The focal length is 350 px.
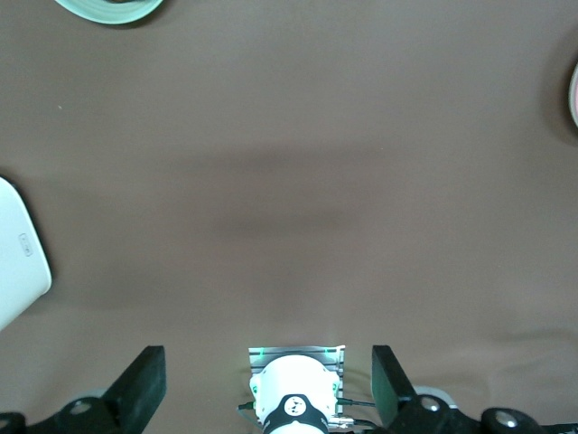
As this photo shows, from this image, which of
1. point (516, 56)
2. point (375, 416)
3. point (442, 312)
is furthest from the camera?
point (375, 416)

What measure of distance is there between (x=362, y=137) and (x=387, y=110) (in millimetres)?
54

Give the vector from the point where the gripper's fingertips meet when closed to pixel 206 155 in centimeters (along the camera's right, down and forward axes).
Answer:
(-12.3, -16.5, 38.1)

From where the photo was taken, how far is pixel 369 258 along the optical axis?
629 mm

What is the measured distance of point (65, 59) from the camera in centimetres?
48.5

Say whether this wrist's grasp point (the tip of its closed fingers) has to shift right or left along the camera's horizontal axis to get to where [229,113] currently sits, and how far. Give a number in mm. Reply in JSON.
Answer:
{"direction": "left", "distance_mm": 82}

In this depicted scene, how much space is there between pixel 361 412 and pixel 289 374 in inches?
8.87

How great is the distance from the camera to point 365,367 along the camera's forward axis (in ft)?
2.423

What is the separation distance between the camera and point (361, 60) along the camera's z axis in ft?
1.625

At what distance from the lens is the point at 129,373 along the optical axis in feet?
0.409

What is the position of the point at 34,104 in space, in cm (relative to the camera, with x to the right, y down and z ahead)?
(-37.7, -17.1, 50.9)

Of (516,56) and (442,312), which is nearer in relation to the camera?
(516,56)

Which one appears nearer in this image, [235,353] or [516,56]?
[516,56]

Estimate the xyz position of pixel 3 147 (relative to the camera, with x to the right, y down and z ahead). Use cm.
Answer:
(-44.3, -11.2, 53.3)

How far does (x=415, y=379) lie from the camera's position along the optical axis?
0.755 m

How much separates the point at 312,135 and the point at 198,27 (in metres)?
0.217

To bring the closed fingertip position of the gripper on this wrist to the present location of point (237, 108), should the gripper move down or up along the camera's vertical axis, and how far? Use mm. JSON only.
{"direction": "up", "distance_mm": 228}

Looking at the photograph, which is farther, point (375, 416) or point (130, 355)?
point (375, 416)

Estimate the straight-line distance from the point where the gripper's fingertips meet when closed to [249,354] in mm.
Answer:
596

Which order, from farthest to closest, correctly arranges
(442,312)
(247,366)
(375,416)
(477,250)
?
(375,416) → (247,366) → (442,312) → (477,250)

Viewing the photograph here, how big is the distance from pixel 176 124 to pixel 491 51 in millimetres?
469

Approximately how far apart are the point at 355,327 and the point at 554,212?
41.0 cm

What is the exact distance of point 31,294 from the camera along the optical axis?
0.572 m

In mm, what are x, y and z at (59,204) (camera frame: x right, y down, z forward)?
(-385, -27, 574)

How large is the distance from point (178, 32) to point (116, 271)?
41.5 cm

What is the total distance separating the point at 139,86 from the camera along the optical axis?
502 millimetres

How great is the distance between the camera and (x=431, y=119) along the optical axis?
1.745 ft
